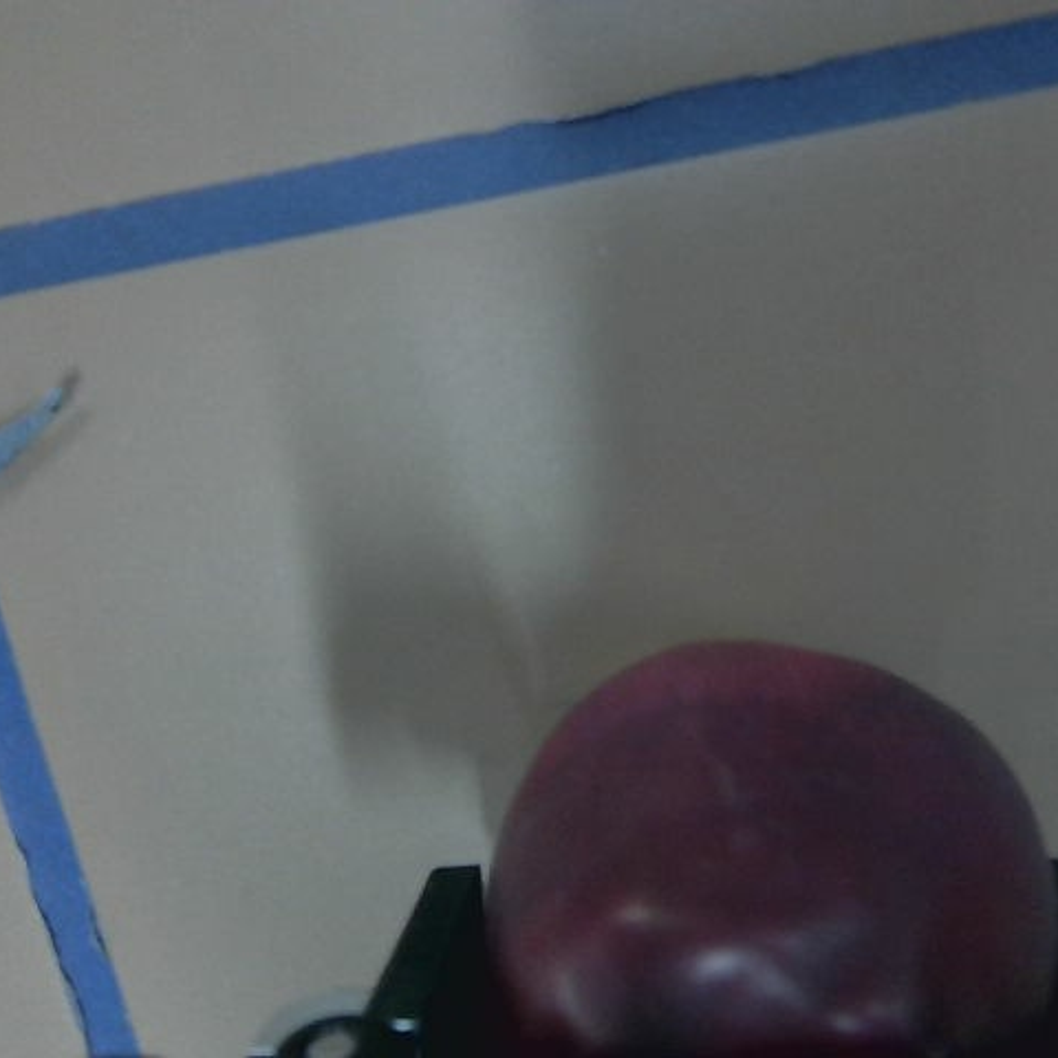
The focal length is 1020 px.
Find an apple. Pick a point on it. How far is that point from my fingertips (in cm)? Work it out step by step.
Where the fingertips would meet: at (746, 899), depth ≈ 16.0 cm
Apple: at (765, 849), depth ≈ 12.8 cm
Forward = object depth - fingertip depth = 12.8 - 16.0 = -3.2 cm
Right of the fingertips ≈ 0.0 cm
Down from the fingertips ≈ -1.8 cm
Distance = √(forward² + right² + down²) = √((-3.2)² + 0.0² + (-1.8)²) = 3.7 cm
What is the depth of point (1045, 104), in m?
0.148
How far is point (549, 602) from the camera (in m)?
0.163
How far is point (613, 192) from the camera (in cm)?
15.1
